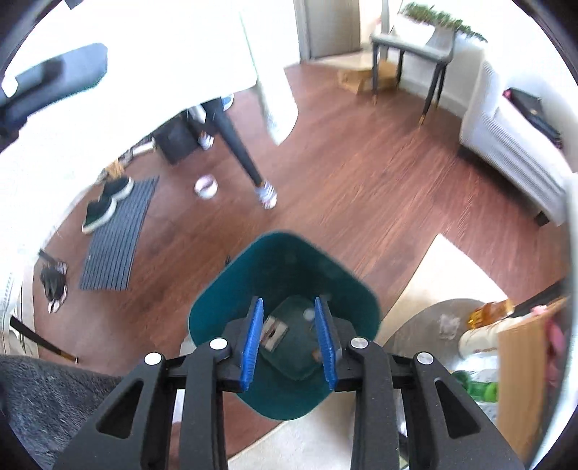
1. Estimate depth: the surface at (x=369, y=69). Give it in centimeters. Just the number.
108.5
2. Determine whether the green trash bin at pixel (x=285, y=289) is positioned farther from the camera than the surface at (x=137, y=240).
no
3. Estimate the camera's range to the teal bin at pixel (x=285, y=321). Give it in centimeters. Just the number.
52.2
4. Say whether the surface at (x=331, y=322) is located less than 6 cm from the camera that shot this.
no
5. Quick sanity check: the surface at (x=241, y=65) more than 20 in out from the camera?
no
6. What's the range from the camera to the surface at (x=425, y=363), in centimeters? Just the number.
6.1
